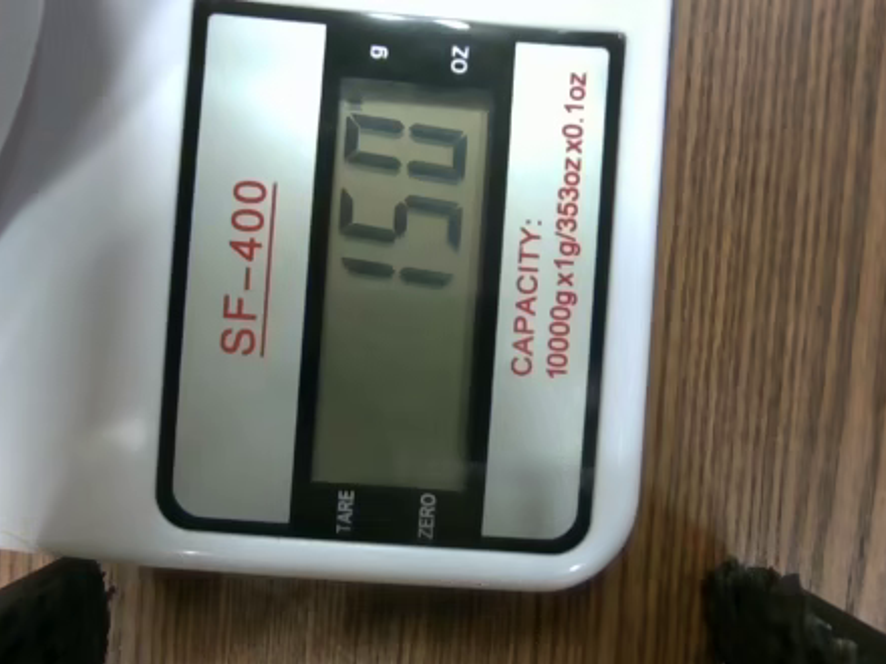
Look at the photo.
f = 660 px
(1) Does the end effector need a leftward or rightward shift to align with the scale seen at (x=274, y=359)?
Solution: Left.
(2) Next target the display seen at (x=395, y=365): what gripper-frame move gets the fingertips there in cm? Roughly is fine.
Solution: Left by 0 cm, up by 4 cm and forward by 0 cm.
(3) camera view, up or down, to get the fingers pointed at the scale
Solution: Up.
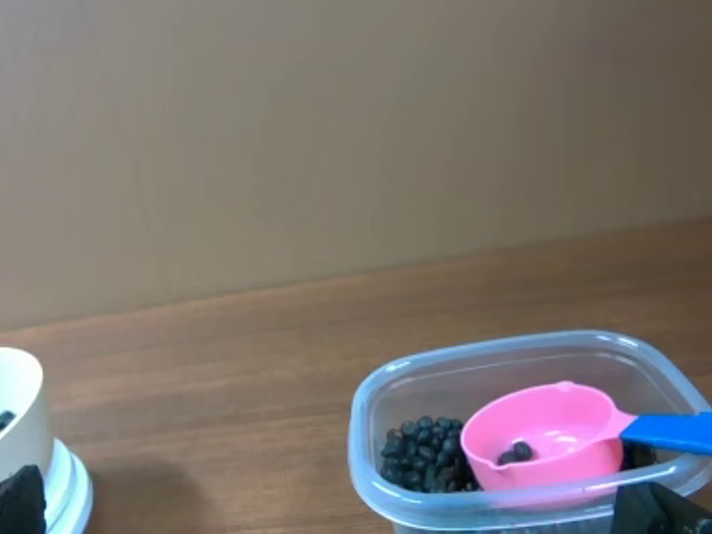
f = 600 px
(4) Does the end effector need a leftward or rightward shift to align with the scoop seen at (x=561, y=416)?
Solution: Right.
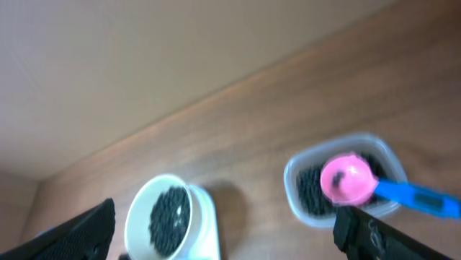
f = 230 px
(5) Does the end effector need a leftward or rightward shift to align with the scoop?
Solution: Right.
